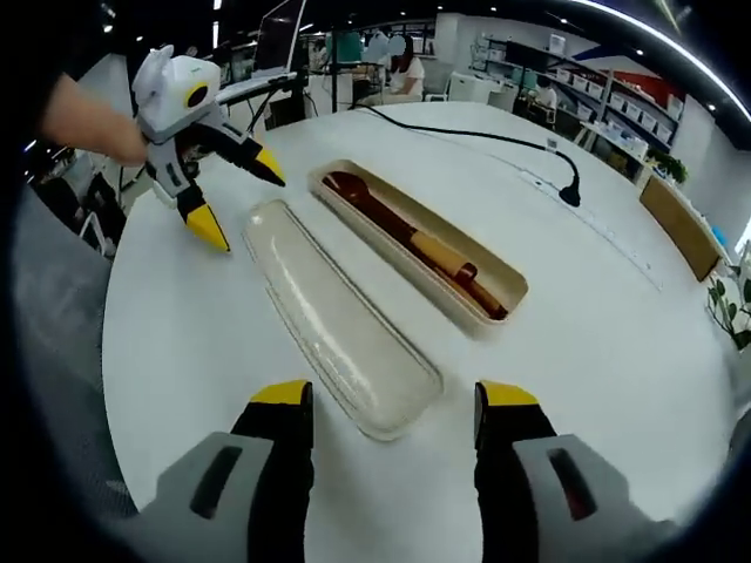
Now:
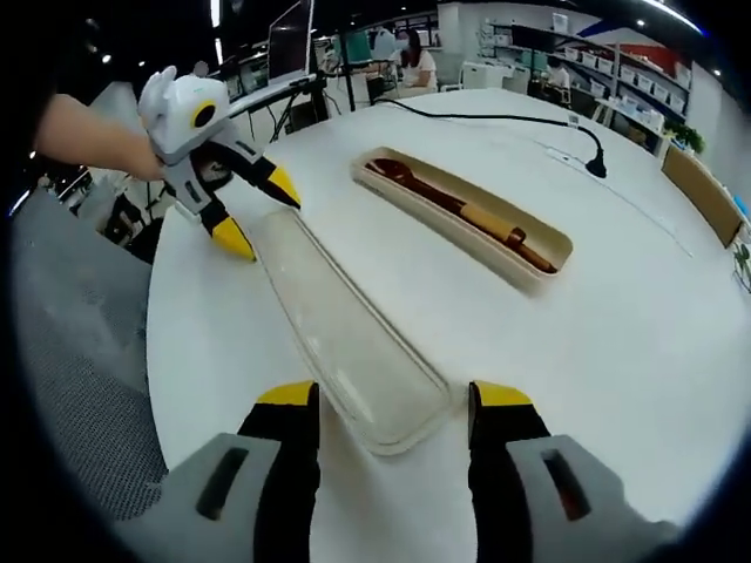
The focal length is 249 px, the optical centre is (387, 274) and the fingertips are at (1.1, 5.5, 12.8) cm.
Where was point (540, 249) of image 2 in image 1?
[492, 286]
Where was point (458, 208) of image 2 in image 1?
[408, 234]
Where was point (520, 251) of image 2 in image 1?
[469, 288]
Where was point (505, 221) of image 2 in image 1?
[458, 253]
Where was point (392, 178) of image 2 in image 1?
[345, 197]
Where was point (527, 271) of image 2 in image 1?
[471, 314]
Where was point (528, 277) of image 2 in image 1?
[472, 320]
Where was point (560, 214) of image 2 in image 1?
[523, 243]
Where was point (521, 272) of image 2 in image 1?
[465, 314]
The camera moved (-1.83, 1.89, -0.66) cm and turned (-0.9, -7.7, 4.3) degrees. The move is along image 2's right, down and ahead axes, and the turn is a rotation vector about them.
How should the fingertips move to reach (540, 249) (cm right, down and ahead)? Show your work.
Same point in image 1: (492, 286)
Lens distortion: too large to triangulate
Depth by eye ≈ 15.9 cm
Right of the camera ≈ 11.3 cm
Down from the camera ≈ -1.9 cm
From the fingertips = (right, down, depth) - fingertips = (11.3, -1.9, 15.9) - (1.1, 5.5, 12.8) = (10.2, -7.4, 3.1) cm
Would the fingertips close on that exact spot? no
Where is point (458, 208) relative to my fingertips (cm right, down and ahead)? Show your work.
Same point in image 1: (408, 234)
Lens distortion: too large to triangulate
Depth by eye ≈ 19.4 cm
Right of the camera ≈ 5.8 cm
Down from the camera ≈ -5.4 cm
From the fingertips = (right, down, depth) - fingertips = (5.8, -5.4, 19.4) - (1.1, 5.5, 12.8) = (4.7, -10.9, 6.6) cm
Would the fingertips close on that exact spot? no
